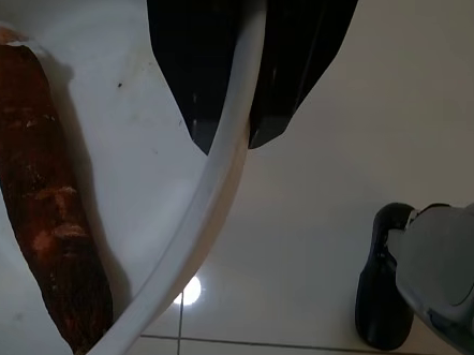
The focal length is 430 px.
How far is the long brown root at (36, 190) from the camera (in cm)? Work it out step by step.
Actual size ≈ 2.3 cm
Opposite edges: (5, 201), (75, 178)
Size in the image = √((75 − 5)² + (201 − 178)²) = 74 px
Depth = focal length × actual size / size in the image = 430 × 2.3 / 74 = 13.4 cm
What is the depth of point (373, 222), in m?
0.56
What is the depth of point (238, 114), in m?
0.07
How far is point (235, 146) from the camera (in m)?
0.07
